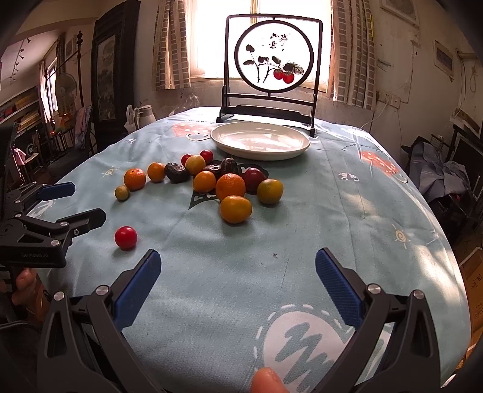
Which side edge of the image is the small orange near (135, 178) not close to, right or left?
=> Right
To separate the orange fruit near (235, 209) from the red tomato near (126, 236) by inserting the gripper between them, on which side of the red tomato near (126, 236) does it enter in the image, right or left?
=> Right
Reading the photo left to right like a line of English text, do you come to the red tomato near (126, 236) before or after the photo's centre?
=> Before
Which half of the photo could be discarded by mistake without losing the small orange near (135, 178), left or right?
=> Right
